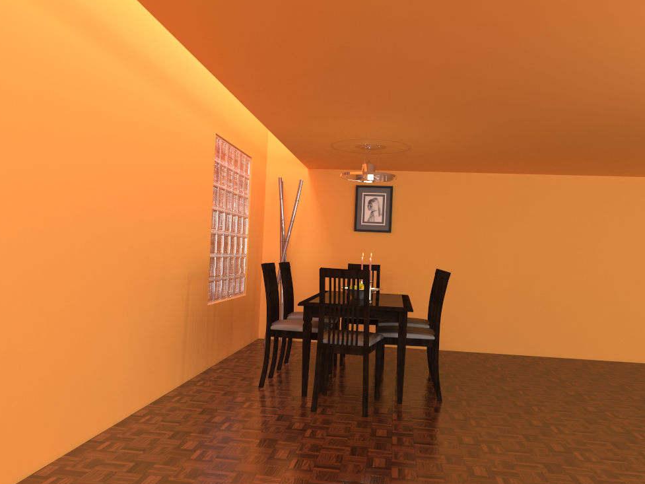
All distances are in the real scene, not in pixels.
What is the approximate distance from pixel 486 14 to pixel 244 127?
3.27m

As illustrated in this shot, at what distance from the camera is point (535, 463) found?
2.58 meters

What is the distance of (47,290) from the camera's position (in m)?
2.25

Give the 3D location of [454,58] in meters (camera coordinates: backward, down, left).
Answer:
(-2.43, -0.76, -0.55)

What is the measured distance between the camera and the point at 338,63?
2554 millimetres

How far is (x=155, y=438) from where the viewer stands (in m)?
2.69

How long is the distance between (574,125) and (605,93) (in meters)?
0.69

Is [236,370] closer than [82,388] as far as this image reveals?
No

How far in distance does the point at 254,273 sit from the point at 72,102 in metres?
3.34

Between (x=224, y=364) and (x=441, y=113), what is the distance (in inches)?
97.4

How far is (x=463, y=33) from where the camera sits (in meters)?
2.16

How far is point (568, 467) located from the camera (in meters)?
2.55

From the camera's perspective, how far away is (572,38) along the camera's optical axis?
85.3 inches

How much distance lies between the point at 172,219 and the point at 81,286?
3.42 feet

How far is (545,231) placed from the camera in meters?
5.54

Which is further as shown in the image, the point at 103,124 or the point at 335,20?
the point at 103,124

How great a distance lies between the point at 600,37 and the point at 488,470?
177 centimetres

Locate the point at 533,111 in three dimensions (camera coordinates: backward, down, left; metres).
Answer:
(-3.24, -0.72, -1.17)

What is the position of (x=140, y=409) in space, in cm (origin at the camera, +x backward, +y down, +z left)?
(-315, 90, 98)

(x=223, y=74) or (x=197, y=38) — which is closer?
(x=197, y=38)

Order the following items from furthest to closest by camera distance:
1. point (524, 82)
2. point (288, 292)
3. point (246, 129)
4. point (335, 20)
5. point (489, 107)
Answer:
point (246, 129), point (288, 292), point (489, 107), point (524, 82), point (335, 20)

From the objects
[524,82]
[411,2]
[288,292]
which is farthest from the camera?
[288,292]

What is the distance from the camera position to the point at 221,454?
2514mm
